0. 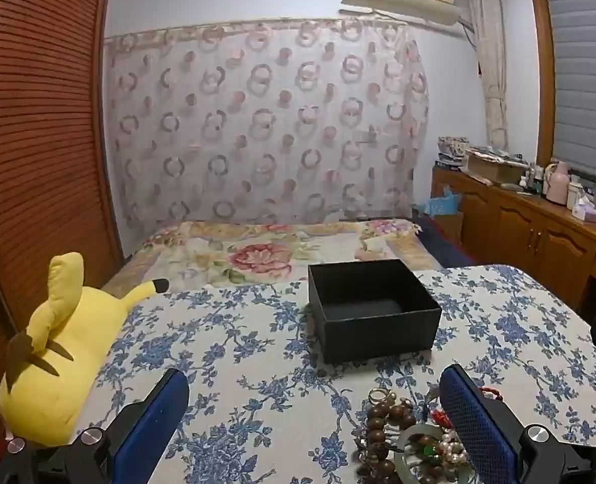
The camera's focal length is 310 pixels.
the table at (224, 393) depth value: 27 cm
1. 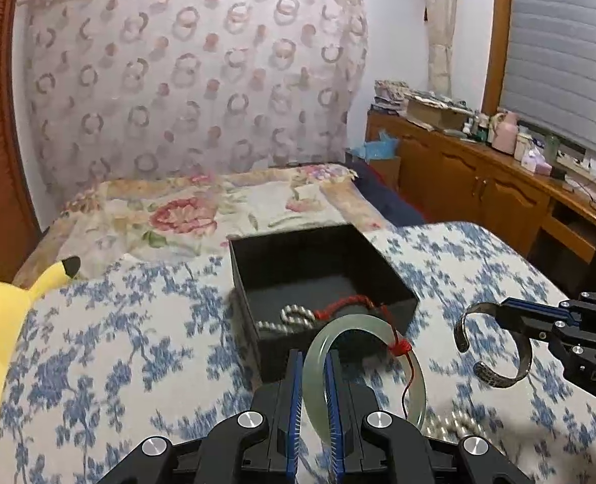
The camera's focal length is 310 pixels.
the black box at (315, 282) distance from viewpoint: 33 cm
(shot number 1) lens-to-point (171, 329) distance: 26 cm
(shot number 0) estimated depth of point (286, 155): 214 cm
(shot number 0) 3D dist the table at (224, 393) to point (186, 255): 104 cm
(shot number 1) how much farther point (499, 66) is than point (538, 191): 40 cm
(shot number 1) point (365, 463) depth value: 6 cm
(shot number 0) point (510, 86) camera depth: 167 cm
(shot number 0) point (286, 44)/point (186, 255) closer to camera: Point (186, 255)
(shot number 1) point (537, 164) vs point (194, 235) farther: Point (537, 164)
